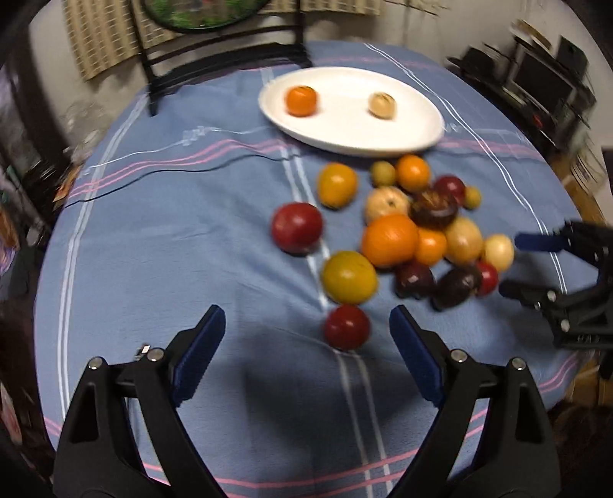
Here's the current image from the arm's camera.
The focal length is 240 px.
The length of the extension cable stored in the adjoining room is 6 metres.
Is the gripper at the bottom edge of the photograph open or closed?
The gripper is open.
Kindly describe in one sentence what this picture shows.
The picture shows a table covered with a blue cloth, on which round fruit-like items in red, orange, yellow and brown lie near a white oval dish, with black robotic gripper fingers visible at the bottom edge.
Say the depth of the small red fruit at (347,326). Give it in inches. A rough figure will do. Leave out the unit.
6
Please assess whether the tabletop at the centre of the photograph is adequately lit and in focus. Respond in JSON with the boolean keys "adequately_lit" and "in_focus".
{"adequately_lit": true, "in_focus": true}
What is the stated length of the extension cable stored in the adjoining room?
The stated length of the extension cable is 6 metres.
